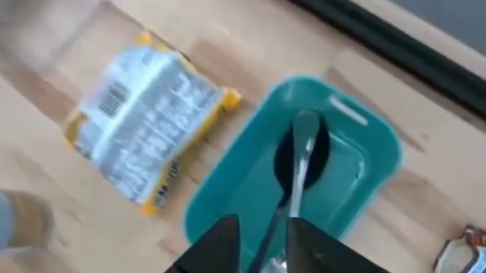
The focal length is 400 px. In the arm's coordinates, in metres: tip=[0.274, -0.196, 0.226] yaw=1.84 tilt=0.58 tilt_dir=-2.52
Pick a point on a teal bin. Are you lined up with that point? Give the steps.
Teal bin: at (239, 191)
Where the gripper would land: (302, 238)
Gap right in the image ≈ -0.051 m
Gap up in the image ≈ 0.039 m
Image right, in the arm's axes = (cos(yaw), sin(yaw)) = (cos(1.84), sin(1.84)) = (-0.266, 0.964)
Image up, in the arm's axes = (-sin(yaw), cos(yaw)) = (-0.964, -0.266)
Move = gap right × image right + gap up × image up = -0.051 × (-0.266, 0.964) + 0.039 × (-0.964, -0.266) = (-0.024, -0.060) m
Target = tip + move = (0.274, -0.196) + (-0.024, -0.060) = (0.250, -0.256) m
Distance to move = √((-0.024)² + (-0.060)²) = 0.065 m
Lined up (within 0.02 m)? 0.065 ≥ 0.02, so no
